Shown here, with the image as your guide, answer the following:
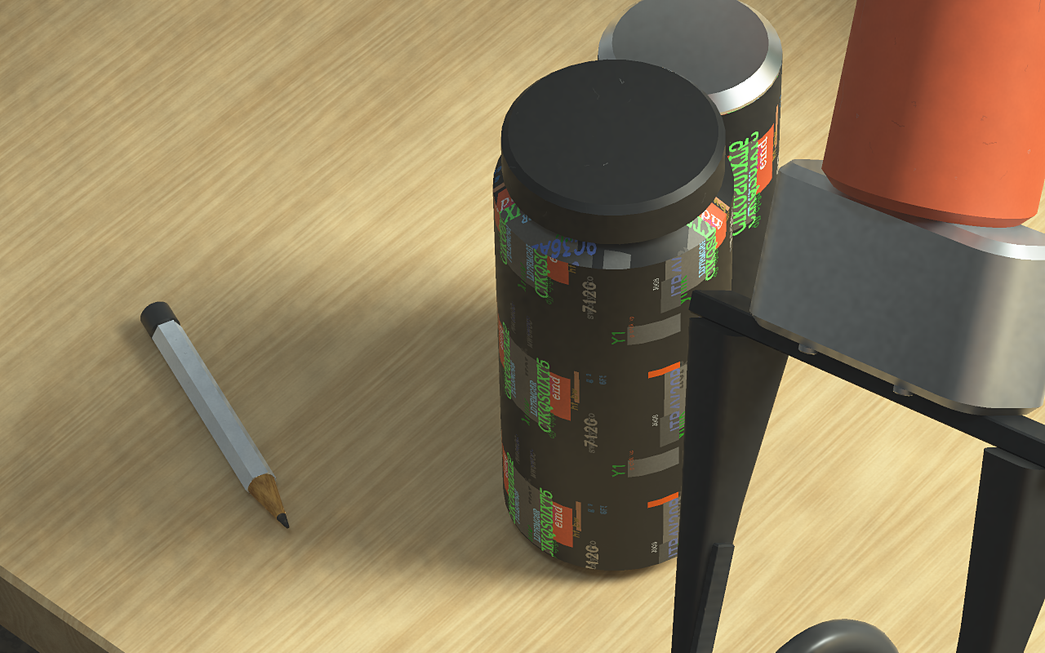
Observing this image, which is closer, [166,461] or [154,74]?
[166,461]

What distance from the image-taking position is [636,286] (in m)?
1.100

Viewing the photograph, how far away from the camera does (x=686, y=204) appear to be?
3.575 feet

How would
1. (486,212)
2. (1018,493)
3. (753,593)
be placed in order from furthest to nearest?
(486,212)
(753,593)
(1018,493)

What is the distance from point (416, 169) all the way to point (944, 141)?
39.5 centimetres

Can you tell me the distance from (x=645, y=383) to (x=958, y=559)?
0.417 feet

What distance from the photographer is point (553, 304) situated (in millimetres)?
1111

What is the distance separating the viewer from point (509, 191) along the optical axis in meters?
1.104

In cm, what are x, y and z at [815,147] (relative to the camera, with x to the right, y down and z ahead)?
(9.6, -5.9, 131.7)

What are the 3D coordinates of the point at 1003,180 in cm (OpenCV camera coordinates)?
(11.3, -3.4, 94.7)

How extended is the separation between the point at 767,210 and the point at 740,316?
17.8 cm

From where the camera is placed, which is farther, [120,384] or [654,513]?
[120,384]

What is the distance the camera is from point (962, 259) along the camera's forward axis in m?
0.940

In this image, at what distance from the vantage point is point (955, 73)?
93.8 centimetres

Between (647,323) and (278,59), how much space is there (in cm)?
28.1

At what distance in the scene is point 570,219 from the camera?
108.8 cm

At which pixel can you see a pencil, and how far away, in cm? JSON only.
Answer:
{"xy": [213, 407], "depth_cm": 123.0}

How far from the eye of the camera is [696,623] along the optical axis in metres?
1.028
